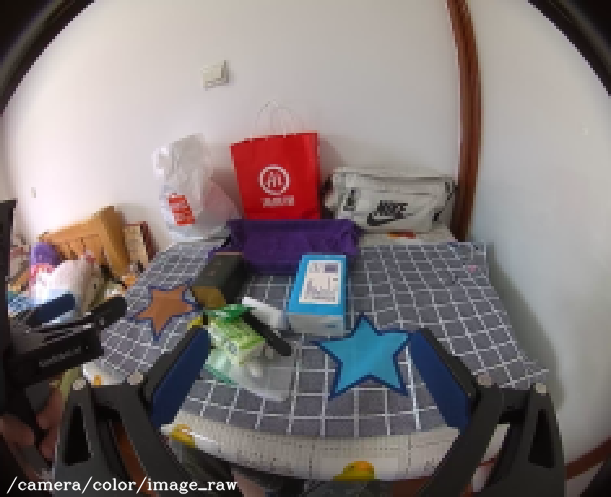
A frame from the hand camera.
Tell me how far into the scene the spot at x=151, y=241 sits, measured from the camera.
Roughly 0.919m from the viewpoint.
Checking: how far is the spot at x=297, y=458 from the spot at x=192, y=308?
Around 0.359m, point to point.
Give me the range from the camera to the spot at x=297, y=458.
Looks like 0.215m.
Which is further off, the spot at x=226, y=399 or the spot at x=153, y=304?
The spot at x=153, y=304.
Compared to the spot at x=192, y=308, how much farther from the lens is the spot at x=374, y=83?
Approximately 0.092m.
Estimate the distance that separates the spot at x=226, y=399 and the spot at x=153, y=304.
Somewhere around 0.317m.
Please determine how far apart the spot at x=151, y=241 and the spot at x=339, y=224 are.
Roughly 0.865m in a straight line.
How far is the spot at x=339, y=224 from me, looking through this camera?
0.645m, roughly.
